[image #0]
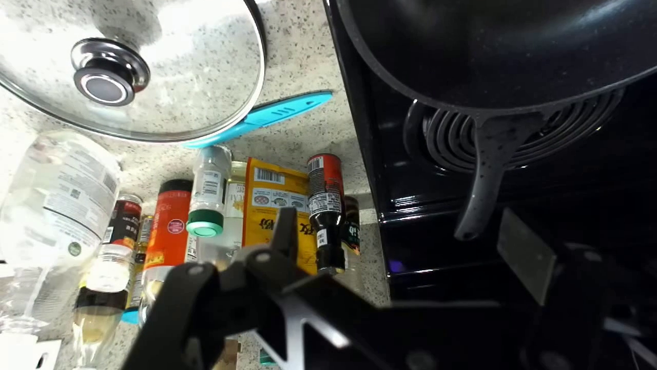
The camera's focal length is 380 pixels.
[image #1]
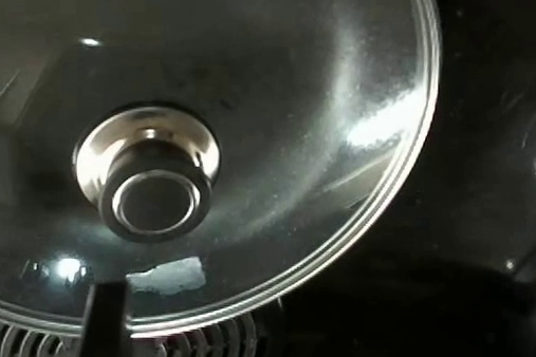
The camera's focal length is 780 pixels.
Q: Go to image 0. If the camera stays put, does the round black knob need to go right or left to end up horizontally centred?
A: right
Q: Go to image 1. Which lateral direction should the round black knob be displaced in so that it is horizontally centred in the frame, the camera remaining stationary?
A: right
